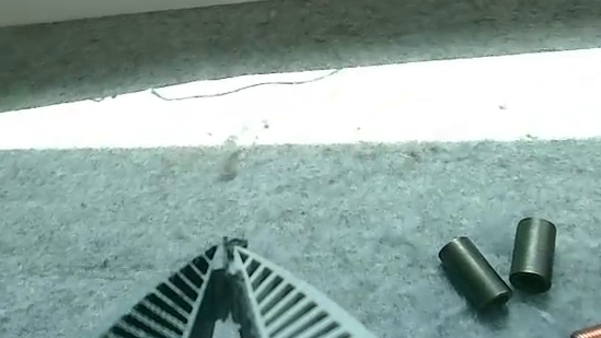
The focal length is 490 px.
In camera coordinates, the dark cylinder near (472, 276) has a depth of 23.5 centimetres.
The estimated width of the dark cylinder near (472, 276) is 1.9 centimetres.
